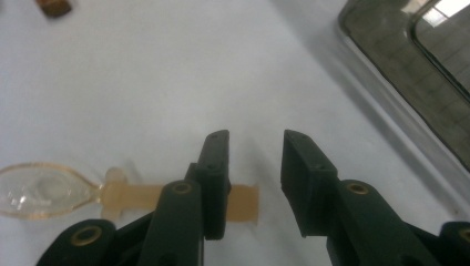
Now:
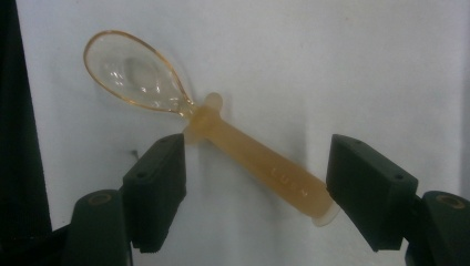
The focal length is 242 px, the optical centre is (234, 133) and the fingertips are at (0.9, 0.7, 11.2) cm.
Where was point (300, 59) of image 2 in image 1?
[171, 104]
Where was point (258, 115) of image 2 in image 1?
[162, 163]
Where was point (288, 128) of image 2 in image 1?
[193, 158]
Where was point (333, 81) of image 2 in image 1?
[206, 104]
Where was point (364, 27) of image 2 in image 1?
[204, 55]
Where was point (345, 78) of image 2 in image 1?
[213, 96]
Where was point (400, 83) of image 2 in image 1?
[260, 73]
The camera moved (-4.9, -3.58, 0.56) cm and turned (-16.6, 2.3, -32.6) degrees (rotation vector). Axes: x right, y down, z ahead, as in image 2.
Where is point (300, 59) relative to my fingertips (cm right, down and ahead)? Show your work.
Match in image 1: (171, 104)
Lens distortion: small
With the camera's turn undone = (171, 104) rotated by (16.6, -2.3, 32.6) degrees = (204, -6)
Parallax in x = 204 - 300 = -96 px
Pixels from centre = 204 - 234 = -30 px
Depth = (focal length * move right - pixels from centre * move ahead) / parallax = (242 * (-4.9) - (-30) * 0.56) / (-96) = (-1185.8 - (-16.8)) / (-96) = -1169 / (-96) = 12.2 cm
Right of the camera = (x - centre x) * depth / focal length = (300 - 234) * 12.2 / 242 = 3.3 cm
Down from the camera = (y - centre y) * depth / focal length = (59 - 133) * 12.2 / 242 = -3.7 cm
From the fingertips = (right, down, depth) - fingertips = (3.3, -3.7, 12.2) - (0.9, 0.7, 11.2) = (2.4, -4.4, 1.0) cm
Would closing now pinch that exact spot? no
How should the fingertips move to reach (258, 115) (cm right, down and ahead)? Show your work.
Match in image 1: (162, 163)
Lens distortion: small
With the camera's turn undone = (162, 163) rotated by (16.6, -2.3, 32.6) degrees = (164, 47)
Parallax in x = 164 - 258 = -94 px
Pixels from centre = 164 - 234 = -70 px
Depth = (focal length * move right - pixels from centre * move ahead) / parallax = (242 * (-4.9) - (-70) * 0.56) / (-94) = (-1185.8 - (-39.2)) / (-94) = -1146.6 / (-94) = 12.2 cm
Right of the camera = (x - centre x) * depth / focal length = (258 - 234) * 12.2 / 242 = 1.2 cm
Down from the camera = (y - centre y) * depth / focal length = (115 - 133) * 12.2 / 242 = -0.9 cm
From the fingertips = (right, down, depth) - fingertips = (1.2, -0.9, 12.2) - (0.9, 0.7, 11.2) = (0.3, -1.6, 1.0) cm
Would closing now pinch that exact spot? maybe
